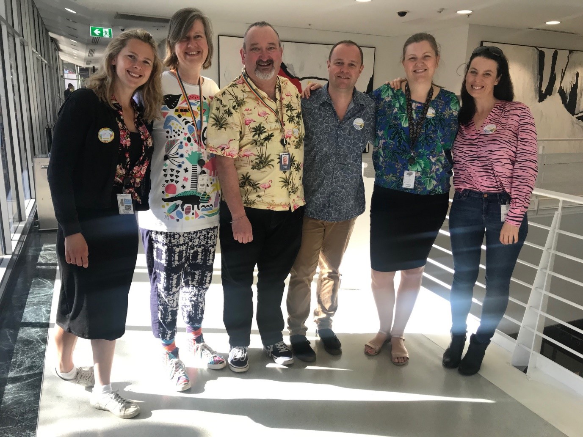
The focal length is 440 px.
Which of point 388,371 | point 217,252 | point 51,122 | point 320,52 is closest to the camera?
point 388,371

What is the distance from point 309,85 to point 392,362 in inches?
65.6

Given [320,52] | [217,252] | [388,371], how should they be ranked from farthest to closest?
[320,52] → [217,252] → [388,371]

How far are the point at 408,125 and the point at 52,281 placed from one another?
10.4 feet

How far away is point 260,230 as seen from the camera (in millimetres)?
2283

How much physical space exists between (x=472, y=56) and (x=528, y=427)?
1883mm

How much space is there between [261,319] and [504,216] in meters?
1.41

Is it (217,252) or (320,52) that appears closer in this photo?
(217,252)

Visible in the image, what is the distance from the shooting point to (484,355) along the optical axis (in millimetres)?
2555

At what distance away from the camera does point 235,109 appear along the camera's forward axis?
6.83ft

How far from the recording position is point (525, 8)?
6.30 metres

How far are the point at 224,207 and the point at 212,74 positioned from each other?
6.72 metres

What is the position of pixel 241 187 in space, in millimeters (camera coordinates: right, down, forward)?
(-248, -157, 2203)

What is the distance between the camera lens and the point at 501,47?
319 inches

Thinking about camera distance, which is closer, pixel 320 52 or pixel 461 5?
pixel 461 5

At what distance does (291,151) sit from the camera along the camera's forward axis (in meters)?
2.20

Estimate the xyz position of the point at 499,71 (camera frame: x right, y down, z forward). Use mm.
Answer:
(1062, -751, 2250)

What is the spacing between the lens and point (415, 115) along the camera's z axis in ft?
7.64

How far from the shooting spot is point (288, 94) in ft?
7.38

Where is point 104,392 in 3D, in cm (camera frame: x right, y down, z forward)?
(-87, 81, 206)

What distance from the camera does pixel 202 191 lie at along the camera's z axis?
214cm

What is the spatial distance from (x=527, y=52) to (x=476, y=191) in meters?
7.46

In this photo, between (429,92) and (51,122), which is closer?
(429,92)
